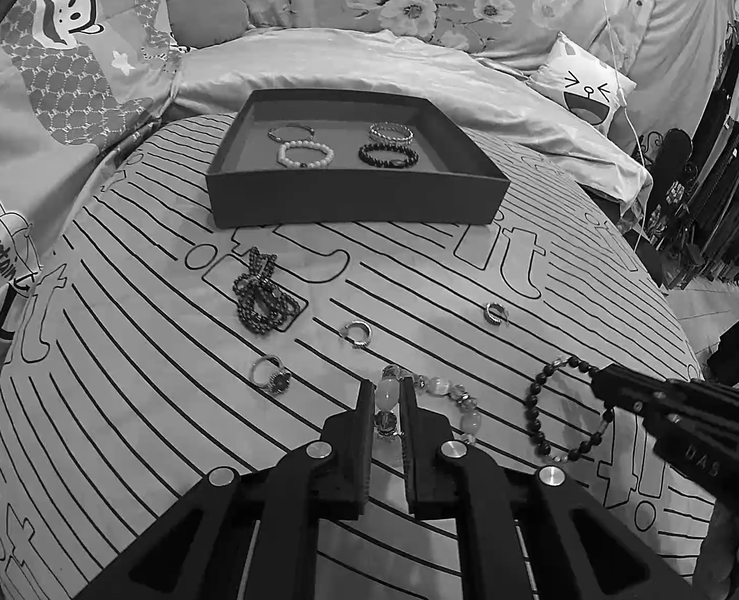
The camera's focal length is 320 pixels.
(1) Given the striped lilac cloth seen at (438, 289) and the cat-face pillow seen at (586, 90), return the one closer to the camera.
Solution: The striped lilac cloth
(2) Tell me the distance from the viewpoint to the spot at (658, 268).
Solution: 865 millimeters
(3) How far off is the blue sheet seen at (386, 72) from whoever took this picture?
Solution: 525 millimeters
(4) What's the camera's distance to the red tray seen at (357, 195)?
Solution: 227 millimeters
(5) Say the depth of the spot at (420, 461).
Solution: 73 millimeters
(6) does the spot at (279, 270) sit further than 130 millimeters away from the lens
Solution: Yep
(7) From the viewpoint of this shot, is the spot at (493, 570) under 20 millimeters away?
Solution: Nope
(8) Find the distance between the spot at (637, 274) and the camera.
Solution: 281 millimeters
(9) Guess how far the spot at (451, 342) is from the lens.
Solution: 194 millimeters
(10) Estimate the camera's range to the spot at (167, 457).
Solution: 125 millimeters
